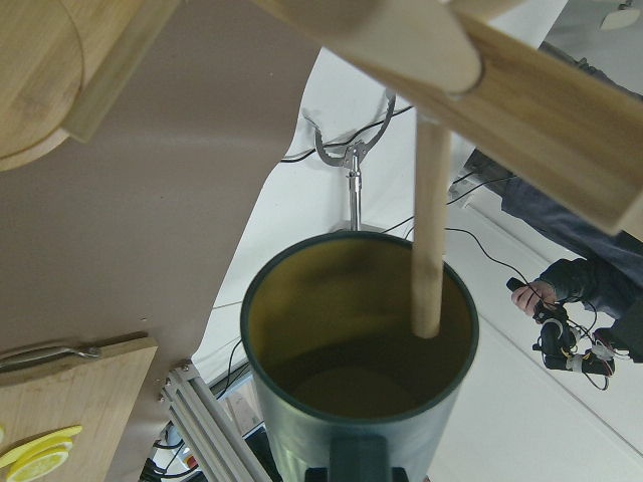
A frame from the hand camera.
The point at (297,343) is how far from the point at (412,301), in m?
0.057
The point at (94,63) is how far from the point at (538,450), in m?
2.547
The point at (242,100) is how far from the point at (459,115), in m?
0.312
